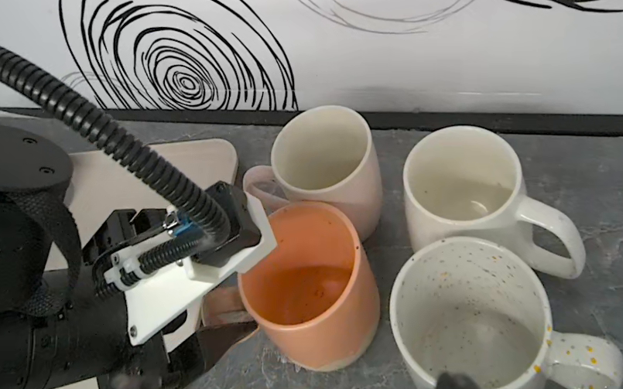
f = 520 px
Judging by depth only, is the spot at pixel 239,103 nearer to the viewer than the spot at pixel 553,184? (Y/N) N.
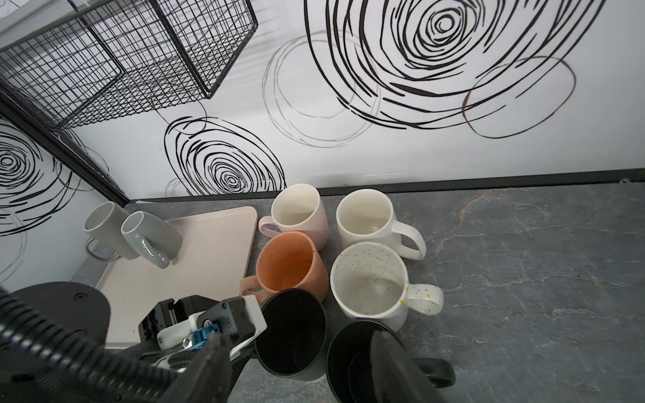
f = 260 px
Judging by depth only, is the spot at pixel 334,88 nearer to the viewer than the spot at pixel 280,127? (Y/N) Y.
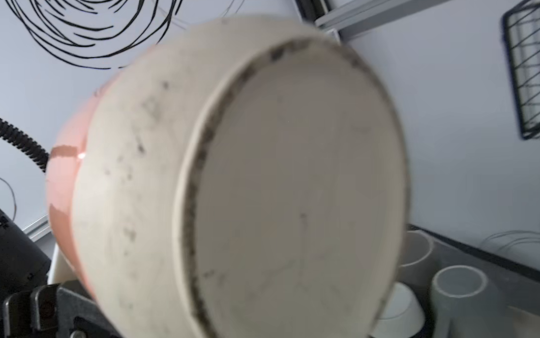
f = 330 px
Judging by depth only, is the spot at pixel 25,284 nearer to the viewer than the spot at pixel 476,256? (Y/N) Y.
